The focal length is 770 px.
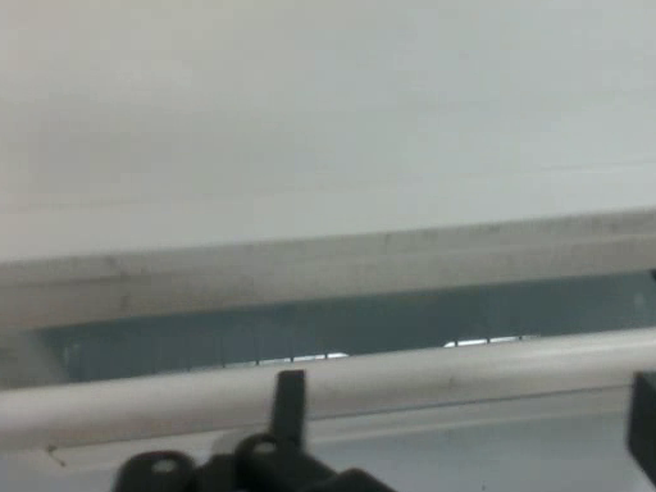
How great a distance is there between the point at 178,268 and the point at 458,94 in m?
0.127

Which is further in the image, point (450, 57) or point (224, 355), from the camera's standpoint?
point (224, 355)

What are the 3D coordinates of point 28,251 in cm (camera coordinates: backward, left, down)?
(-26.6, 10.1, 0.2)

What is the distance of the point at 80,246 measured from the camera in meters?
0.269

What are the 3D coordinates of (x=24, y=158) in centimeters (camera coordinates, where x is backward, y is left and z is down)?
(-28.3, 10.9, -3.2)

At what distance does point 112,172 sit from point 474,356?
146 millimetres

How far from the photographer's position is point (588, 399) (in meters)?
0.516

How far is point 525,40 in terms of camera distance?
317 mm

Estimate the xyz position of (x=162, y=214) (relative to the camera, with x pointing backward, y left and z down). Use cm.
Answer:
(-27.6, 5.9, -1.1)

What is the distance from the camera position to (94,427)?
0.259 metres

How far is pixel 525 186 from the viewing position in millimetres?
288

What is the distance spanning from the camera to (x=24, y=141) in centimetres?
28.7

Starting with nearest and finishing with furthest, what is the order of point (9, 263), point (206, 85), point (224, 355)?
1. point (9, 263)
2. point (206, 85)
3. point (224, 355)

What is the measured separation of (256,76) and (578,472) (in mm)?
395

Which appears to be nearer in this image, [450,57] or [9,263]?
[9,263]

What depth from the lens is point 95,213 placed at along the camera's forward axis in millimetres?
275

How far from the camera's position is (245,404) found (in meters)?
0.267

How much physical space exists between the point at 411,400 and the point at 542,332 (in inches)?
12.19

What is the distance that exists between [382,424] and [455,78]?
268 millimetres

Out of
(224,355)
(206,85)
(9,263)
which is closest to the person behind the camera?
(9,263)

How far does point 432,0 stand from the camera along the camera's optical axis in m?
0.324

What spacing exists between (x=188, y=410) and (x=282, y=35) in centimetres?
15.2
